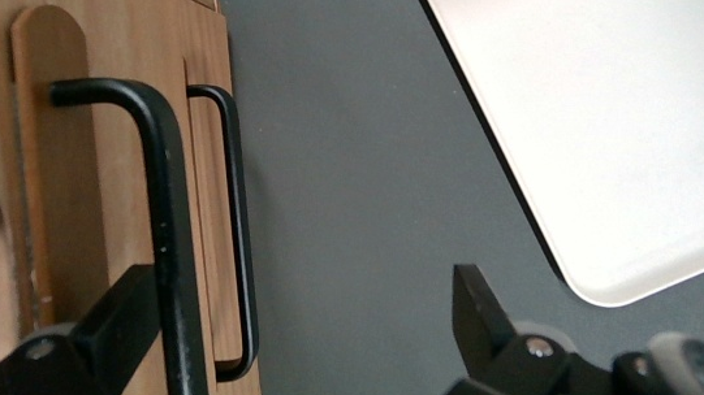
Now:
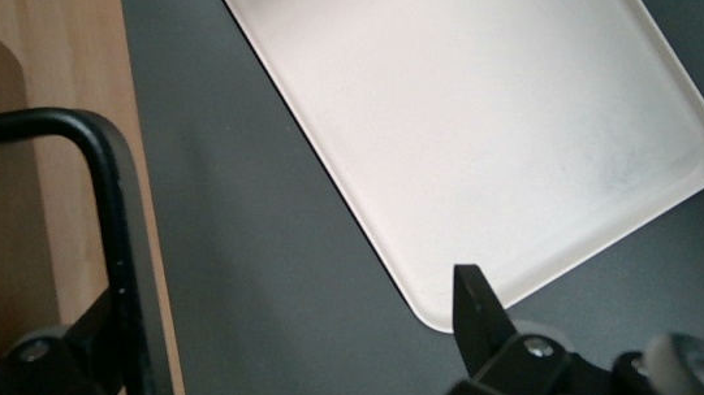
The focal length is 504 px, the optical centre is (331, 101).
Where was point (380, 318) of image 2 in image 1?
[528, 285]
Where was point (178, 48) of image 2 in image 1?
[352, 5]
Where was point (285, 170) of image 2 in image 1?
[448, 133]
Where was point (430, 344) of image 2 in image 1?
[575, 316]
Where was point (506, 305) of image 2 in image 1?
[661, 287]
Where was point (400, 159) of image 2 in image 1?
[565, 132]
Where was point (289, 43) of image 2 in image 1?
[464, 8]
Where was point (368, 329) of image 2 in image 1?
[516, 294]
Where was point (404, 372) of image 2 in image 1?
hidden
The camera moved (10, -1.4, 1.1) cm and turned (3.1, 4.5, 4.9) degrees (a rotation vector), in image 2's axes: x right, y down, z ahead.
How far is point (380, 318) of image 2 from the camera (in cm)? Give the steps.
Same point in image 1: (528, 285)
Lens distortion: small
With the camera's turn undone = (528, 285) rotated by (-3.1, -4.5, -4.9) degrees = (503, 295)
Shift in x = 503 - 380 = 123 px
Pixels from centre = 503 - 331 = 172 px
Depth = (focal length * move right - pixels from centre * move ahead) / shift = (504 * 10 - 172 * 1.1) / 123 = (5040 - 189.2) / 123 = 4850.8 / 123 = 39.4 cm
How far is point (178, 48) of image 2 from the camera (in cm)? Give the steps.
Same point in image 1: (352, 5)
Lens distortion: small
With the camera's turn undone = (352, 5) rotated by (-3.1, -4.5, -4.9) degrees = (305, 33)
Shift in x = 305 - 178 = 127 px
Pixels from centre = 305 - 331 = -26 px
Depth = (focal length * move right - pixels from centre * move ahead) / shift = (504 * 10 - (-26) * 1.1) / 127 = (5040 - (-28.6)) / 127 = 5068.6 / 127 = 39.9 cm
